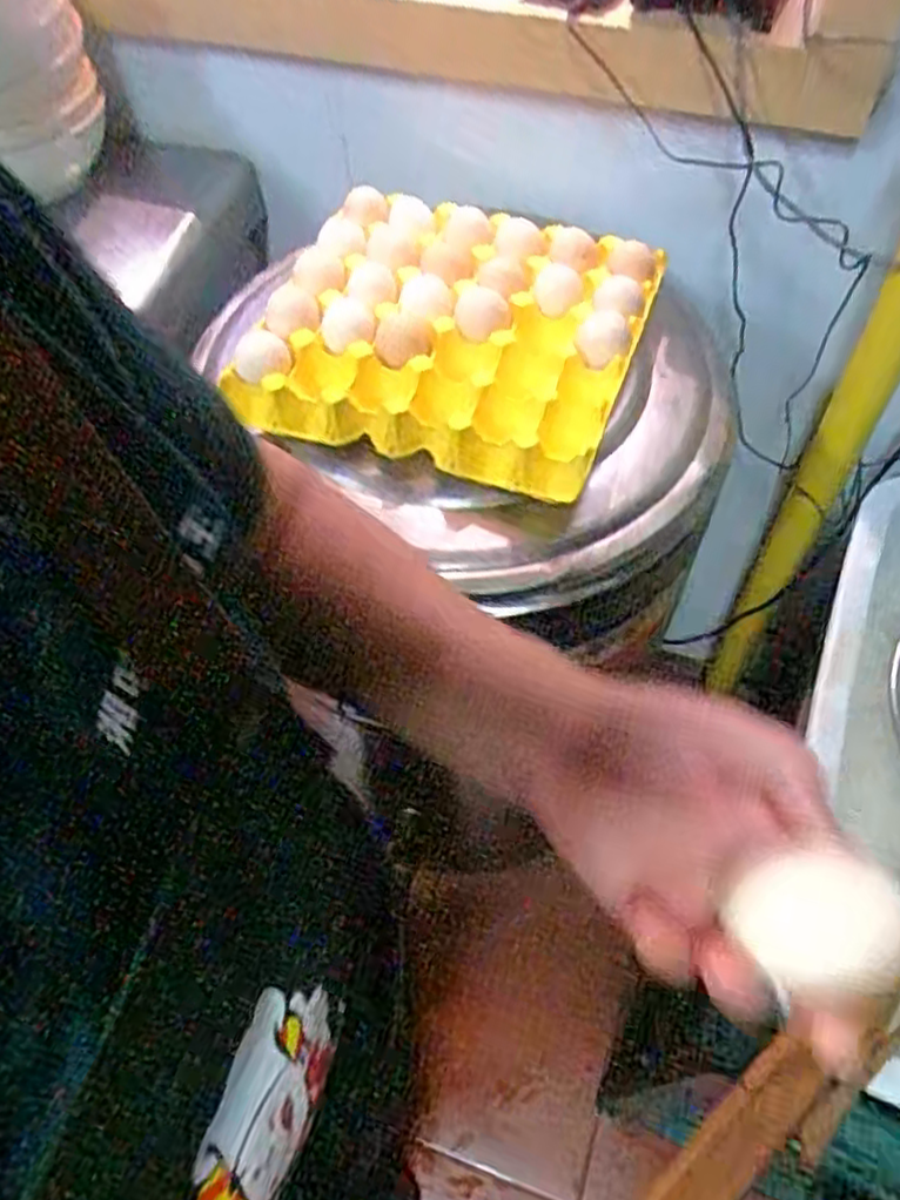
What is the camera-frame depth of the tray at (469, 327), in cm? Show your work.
Opposite edges: (269, 296), (624, 381)
Real size parallel to the image plane ~ 29.3 cm
Size in pixels = sqrt((624 - 269)**2 + (381 - 296)**2) = 365 px
Focal length ~ 830 px
Depth = focal length * real size / size in pixels = 830 * 29.3 / 365 = 66.6 cm
